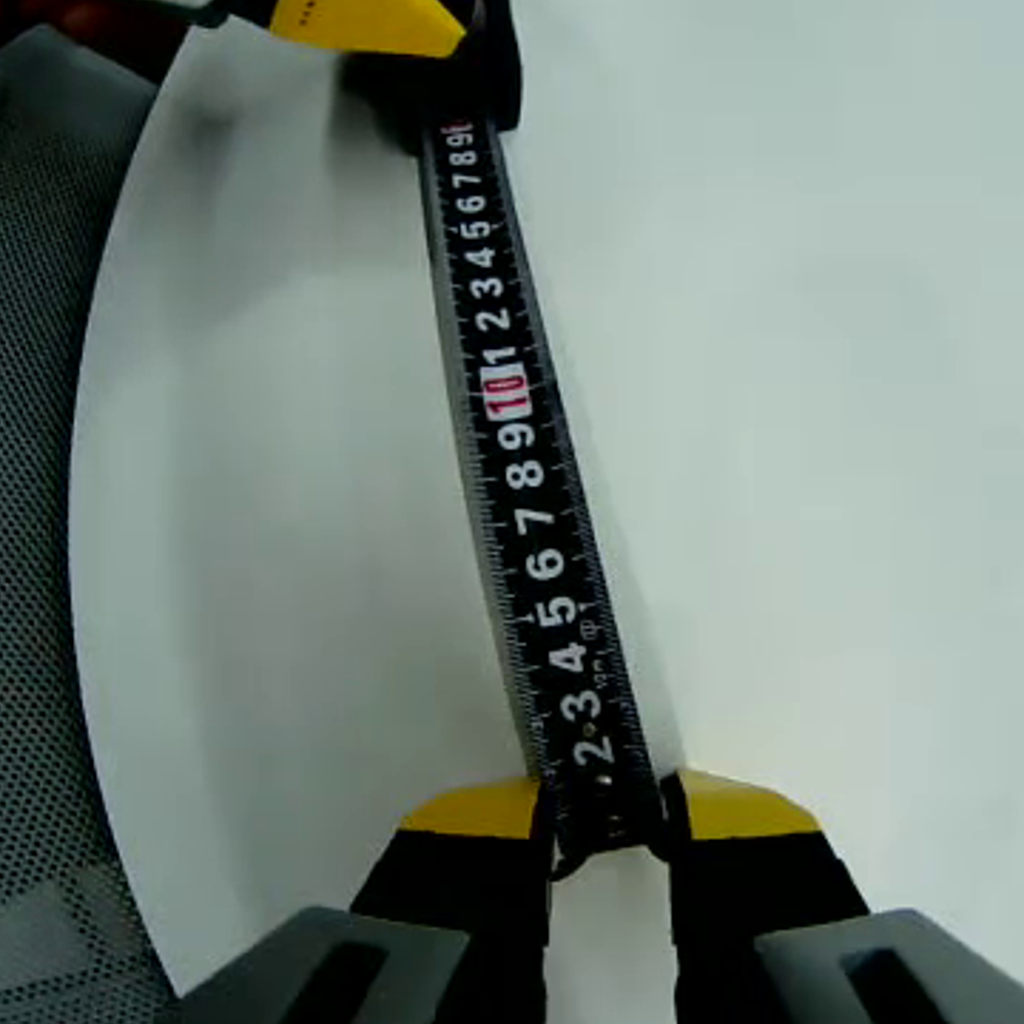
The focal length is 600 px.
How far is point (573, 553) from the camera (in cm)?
12.2
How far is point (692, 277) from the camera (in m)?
0.154
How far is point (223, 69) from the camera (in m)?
0.193
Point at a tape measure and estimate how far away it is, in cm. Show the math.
Pixel: (536, 539)
Edge pixels: (470, 504), (578, 478)
Apparent span = √((578 - 470)² + (504 - 478)²) = 111 px
Physical span ≈ 2.3 cm
Distance = focal length · physical span / apparent span = 600 · 2.3 / 111 = 12.4 cm
